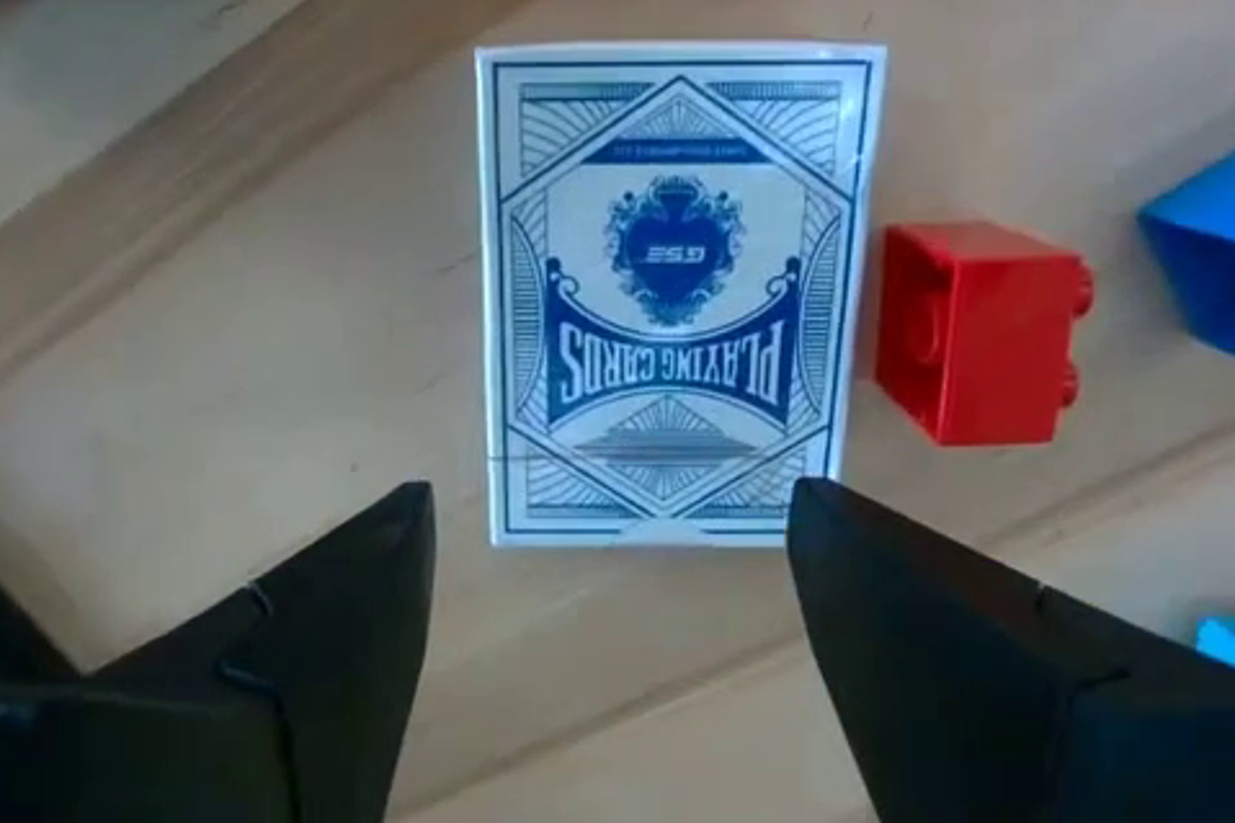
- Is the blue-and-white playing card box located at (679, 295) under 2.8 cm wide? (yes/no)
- No.
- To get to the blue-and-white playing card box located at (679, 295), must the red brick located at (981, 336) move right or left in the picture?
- Left.
